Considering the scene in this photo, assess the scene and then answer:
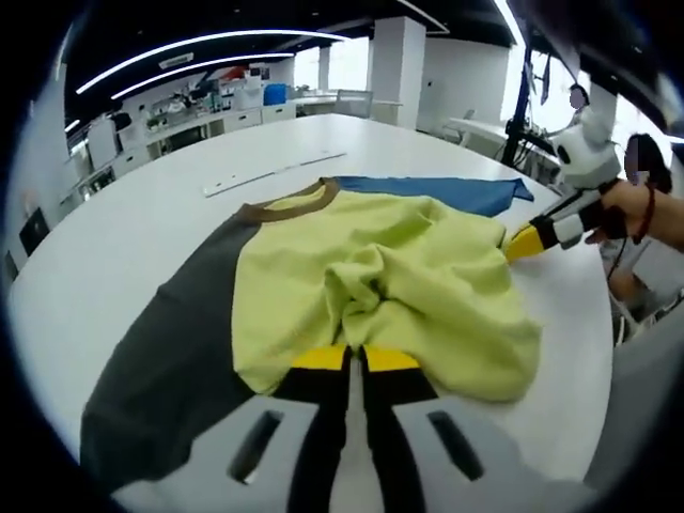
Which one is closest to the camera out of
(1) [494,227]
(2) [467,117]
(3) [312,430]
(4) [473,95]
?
(3) [312,430]

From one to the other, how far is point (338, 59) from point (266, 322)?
6848 mm

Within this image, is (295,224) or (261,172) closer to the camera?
(295,224)

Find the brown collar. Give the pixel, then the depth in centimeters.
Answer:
(283, 203), 26.8 centimeters

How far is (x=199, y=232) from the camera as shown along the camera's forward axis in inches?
9.10

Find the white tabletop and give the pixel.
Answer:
[128,230]

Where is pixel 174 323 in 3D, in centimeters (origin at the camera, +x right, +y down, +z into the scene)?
(-14.5, 5.9, 13.5)

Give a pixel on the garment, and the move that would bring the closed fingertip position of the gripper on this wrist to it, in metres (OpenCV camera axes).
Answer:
(375, 290), offset (0.018, -0.024, 0.026)

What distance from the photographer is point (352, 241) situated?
0.690 feet

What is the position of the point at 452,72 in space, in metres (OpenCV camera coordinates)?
(2.150, -3.832, 3.320)

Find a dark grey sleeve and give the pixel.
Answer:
[159, 362]

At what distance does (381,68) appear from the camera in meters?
3.344

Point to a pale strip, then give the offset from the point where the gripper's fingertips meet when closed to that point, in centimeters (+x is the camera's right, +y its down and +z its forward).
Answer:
(274, 174), offset (-13.3, -18.4, 23.7)

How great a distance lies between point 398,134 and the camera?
669mm

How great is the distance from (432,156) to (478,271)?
43.7 centimetres

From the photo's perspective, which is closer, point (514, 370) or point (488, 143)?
point (514, 370)

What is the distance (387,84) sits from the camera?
3.461m

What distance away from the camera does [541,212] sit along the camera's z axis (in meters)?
0.336

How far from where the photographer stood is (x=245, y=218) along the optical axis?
243 millimetres

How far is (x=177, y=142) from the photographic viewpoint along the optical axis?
1.992 m

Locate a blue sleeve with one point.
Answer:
(448,193)

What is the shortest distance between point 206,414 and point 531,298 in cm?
29.5

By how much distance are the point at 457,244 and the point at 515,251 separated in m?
0.084
